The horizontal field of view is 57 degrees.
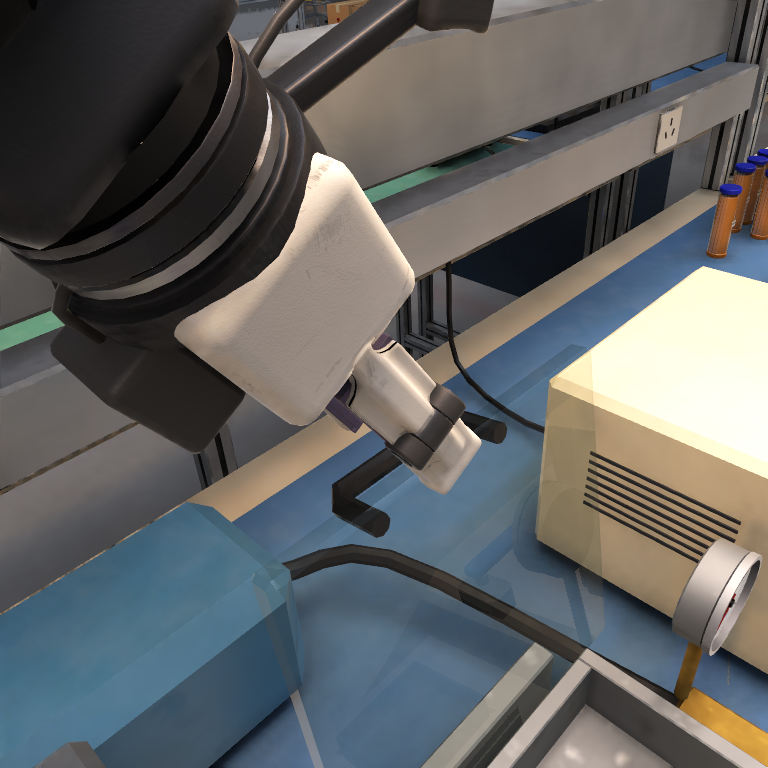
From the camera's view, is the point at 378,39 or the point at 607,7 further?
the point at 607,7

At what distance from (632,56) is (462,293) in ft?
6.152

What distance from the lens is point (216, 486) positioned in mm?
790

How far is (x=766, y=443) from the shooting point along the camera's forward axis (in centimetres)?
49.3

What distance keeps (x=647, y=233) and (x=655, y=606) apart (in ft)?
2.900

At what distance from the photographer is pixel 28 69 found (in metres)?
0.113

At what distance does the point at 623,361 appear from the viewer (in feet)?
1.929

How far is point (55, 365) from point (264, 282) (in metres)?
0.455

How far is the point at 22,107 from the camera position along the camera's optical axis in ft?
0.373

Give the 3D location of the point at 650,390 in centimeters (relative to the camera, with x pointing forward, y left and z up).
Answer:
(55.2, -20.7, -0.5)

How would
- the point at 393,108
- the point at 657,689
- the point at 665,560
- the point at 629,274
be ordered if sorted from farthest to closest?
the point at 629,274 → the point at 393,108 → the point at 665,560 → the point at 657,689

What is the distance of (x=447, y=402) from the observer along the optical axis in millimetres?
224

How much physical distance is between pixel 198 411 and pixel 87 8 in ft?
0.299

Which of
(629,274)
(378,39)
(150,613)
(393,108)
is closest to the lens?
(378,39)

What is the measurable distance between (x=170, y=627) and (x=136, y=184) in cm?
40.0

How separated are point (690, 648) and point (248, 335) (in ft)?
1.469

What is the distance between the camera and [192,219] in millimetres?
133

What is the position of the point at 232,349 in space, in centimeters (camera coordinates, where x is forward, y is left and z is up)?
(14.8, 3.2, 0.7)

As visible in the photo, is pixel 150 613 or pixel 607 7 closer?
pixel 150 613

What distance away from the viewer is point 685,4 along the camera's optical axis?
1.190 meters

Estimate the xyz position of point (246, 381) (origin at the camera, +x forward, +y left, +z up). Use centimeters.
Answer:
(15.8, 3.0, 0.1)

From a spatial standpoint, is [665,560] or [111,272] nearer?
[111,272]

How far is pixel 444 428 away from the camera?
0.739 feet
